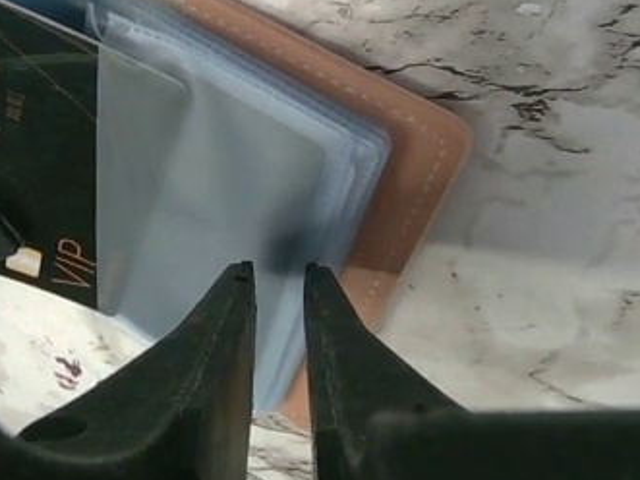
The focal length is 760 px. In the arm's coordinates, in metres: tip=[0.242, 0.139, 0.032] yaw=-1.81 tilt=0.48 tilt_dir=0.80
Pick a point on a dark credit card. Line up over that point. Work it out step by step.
Dark credit card: pixel (2, 120)
Going straight down, the gripper lands at: (298, 256)
Offset right in the image ≈ -0.067 m
Offset up in the image ≈ 0.020 m
Image right, in the arm's axes = (cos(yaw), sin(yaw)) = (cos(-1.81), sin(-1.81)) = (-0.237, -0.972)
Image up, in the arm's axes = (-sin(yaw), cos(yaw)) = (0.972, -0.237)
Move = offset right * image right + offset up * image up = -0.067 * (-0.237, -0.972) + 0.020 * (0.972, -0.237) = (0.035, 0.060) m
Goal = tip + move = (0.242, 0.139) + (0.035, 0.060) = (0.277, 0.199) m
Distance to move = sqrt(0.035^2 + 0.060^2) = 0.069 m
Lined up before moving (within 0.02 m)? 0.069 >= 0.02, so no
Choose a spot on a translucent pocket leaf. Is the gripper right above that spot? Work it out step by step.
Translucent pocket leaf: pixel (209, 198)
Going straight down, the gripper lands at: (298, 256)
Offset right in the image ≈ -0.020 m
Offset up in the image ≈ 0.009 m
Image right, in the arm's axes = (cos(yaw), sin(yaw)) = (cos(-1.81), sin(-1.81)) = (-0.237, -0.972)
Image up, in the arm's axes = (-sin(yaw), cos(yaw)) = (0.972, -0.237)
Move = offset right * image right + offset up * image up = -0.020 * (-0.237, -0.972) + 0.009 * (0.972, -0.237) = (0.013, 0.017) m
Goal = tip + move = (0.242, 0.139) + (0.013, 0.017) = (0.255, 0.156) m
Distance to move = sqrt(0.013^2 + 0.017^2) = 0.021 m
Lined up (within 0.02 m)? 0.021 >= 0.02, so no
